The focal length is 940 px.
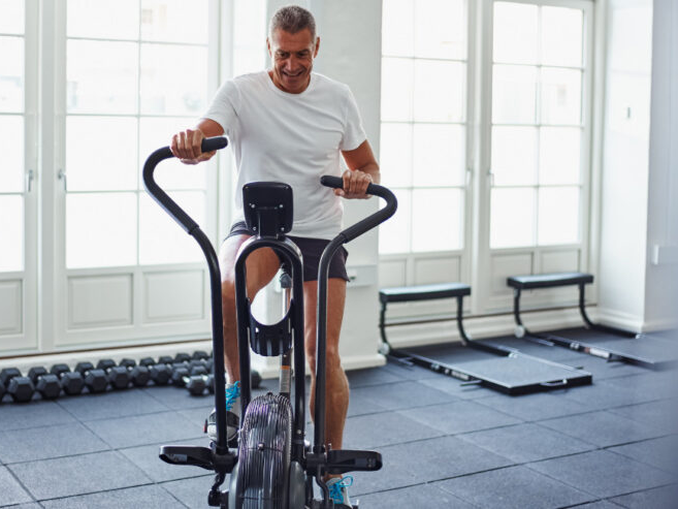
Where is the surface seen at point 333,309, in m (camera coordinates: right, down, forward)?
(-0.02, 0.17, 2.97)

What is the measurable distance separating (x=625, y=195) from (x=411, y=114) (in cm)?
167

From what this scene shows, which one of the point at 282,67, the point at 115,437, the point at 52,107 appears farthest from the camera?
the point at 52,107

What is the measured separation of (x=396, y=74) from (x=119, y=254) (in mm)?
2039

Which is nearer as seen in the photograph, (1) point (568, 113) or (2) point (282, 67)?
(2) point (282, 67)

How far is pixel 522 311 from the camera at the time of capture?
21.3ft

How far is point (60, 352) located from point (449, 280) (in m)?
2.59

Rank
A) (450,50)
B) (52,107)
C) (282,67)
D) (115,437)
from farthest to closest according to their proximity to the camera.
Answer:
(450,50), (52,107), (115,437), (282,67)

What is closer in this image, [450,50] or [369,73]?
[369,73]

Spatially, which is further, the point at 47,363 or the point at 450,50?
the point at 450,50

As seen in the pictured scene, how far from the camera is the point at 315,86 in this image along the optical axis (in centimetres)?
301

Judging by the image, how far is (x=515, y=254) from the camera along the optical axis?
21.3 ft

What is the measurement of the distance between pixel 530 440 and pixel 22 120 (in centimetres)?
291

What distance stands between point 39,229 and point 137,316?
734 millimetres

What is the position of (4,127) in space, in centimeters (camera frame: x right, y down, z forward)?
(-169, -64, 468)

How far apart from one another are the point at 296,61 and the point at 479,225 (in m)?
3.54

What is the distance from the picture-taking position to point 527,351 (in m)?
5.90

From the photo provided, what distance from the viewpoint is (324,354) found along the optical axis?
2.62m

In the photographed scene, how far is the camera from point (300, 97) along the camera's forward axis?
2.98 m

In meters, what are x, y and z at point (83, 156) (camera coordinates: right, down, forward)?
(-1.35, -0.52, 4.89)

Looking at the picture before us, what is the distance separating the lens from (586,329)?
6627 millimetres

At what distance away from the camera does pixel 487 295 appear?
6.38 metres

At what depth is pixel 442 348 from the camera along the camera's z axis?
5908 millimetres
